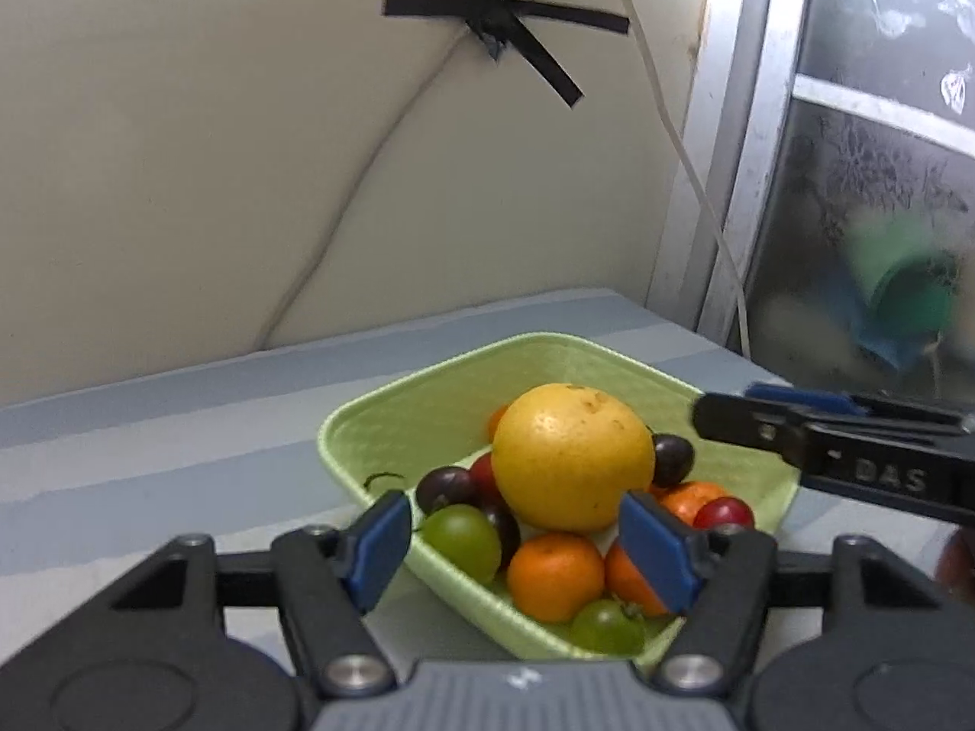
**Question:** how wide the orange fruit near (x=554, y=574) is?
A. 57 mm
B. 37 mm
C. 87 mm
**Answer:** B

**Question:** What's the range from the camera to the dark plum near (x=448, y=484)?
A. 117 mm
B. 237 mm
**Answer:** B

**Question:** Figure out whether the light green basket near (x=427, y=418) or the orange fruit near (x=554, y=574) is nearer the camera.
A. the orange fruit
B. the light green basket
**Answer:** A

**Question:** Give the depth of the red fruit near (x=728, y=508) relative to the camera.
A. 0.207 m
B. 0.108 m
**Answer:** A

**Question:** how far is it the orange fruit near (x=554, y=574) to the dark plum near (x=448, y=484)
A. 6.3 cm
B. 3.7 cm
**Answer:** A

